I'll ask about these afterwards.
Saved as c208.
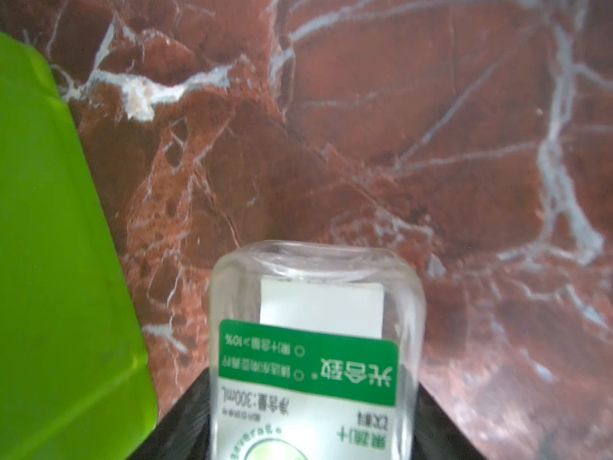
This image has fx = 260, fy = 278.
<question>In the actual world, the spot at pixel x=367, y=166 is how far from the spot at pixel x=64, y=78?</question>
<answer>about 7.0 in</answer>
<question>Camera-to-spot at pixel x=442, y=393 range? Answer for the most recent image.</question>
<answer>about 4.2 in</answer>
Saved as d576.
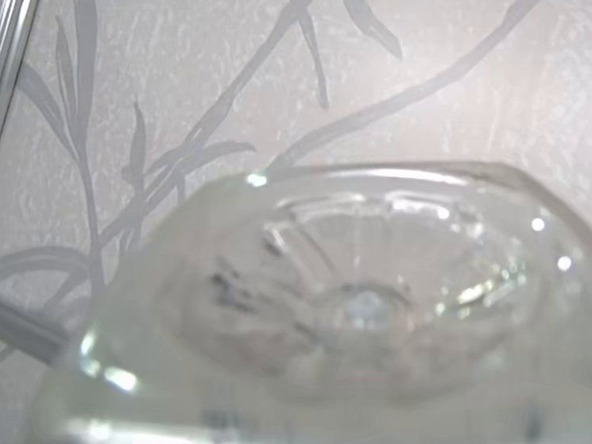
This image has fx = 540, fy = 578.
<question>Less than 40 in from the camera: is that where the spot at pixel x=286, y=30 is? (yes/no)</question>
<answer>yes</answer>
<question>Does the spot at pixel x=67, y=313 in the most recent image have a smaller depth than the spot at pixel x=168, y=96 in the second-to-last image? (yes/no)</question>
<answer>no</answer>
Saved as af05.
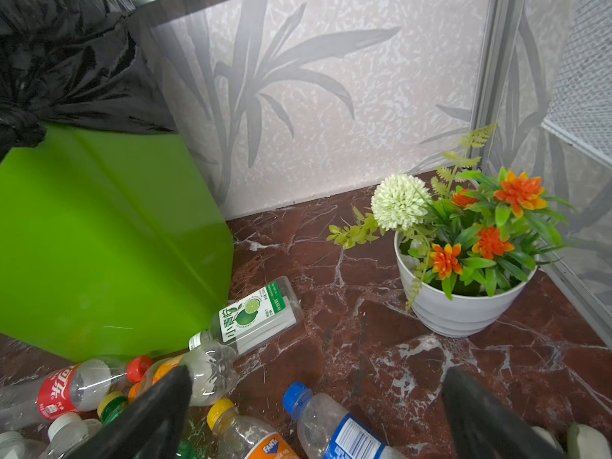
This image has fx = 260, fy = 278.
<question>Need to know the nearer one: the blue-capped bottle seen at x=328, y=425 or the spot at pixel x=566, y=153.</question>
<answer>the blue-capped bottle seen at x=328, y=425</answer>
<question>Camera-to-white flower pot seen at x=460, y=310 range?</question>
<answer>about 9.4 in</answer>
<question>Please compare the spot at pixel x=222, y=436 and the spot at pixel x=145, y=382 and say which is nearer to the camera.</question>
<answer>the spot at pixel x=222, y=436</answer>
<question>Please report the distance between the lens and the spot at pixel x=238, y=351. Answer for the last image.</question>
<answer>about 13.9 in</answer>
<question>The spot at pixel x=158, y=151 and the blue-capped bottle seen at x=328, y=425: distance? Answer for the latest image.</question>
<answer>about 14.0 in</answer>
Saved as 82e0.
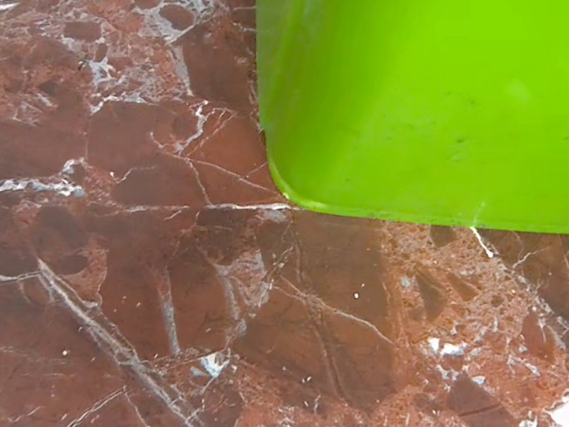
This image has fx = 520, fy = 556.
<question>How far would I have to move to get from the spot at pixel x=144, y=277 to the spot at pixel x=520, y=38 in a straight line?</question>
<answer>about 6.8 in</answer>
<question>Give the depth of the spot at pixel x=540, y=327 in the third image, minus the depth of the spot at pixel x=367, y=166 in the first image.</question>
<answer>7.3 in</answer>
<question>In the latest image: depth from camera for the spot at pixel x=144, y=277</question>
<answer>about 9.4 in</answer>
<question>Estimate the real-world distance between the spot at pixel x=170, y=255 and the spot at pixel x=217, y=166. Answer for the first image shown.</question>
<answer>about 2.0 in</answer>
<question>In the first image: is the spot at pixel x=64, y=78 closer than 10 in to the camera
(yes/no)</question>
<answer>yes</answer>
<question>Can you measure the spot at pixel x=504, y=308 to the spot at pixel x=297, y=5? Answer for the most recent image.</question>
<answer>about 6.9 in</answer>
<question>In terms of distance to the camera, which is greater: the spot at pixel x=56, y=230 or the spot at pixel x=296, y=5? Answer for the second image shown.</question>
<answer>the spot at pixel x=56, y=230</answer>
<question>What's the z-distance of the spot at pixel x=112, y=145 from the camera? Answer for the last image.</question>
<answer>about 10.3 in</answer>
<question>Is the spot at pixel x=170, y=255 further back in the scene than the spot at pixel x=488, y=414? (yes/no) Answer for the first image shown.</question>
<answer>yes</answer>
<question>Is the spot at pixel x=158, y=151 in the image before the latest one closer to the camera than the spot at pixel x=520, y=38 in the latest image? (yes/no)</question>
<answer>no</answer>
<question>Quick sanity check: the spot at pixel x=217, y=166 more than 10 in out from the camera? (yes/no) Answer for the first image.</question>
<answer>no</answer>
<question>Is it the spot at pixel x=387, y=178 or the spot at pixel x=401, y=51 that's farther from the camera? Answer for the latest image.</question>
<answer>the spot at pixel x=387, y=178</answer>
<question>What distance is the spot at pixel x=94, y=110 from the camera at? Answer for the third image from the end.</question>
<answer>about 29.2 in</answer>
